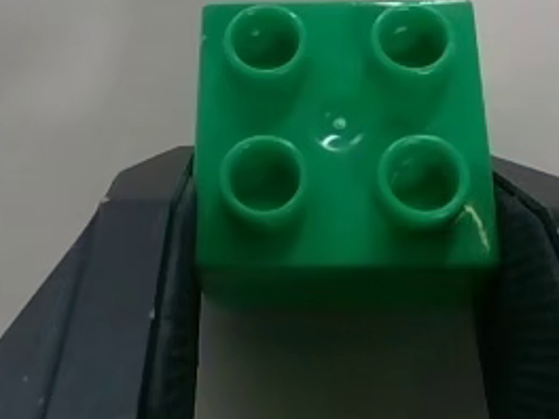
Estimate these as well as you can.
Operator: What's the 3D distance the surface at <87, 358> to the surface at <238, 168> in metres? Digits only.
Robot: 0.026
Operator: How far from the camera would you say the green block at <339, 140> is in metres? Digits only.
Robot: 0.086
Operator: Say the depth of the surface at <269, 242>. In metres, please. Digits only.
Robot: 0.084
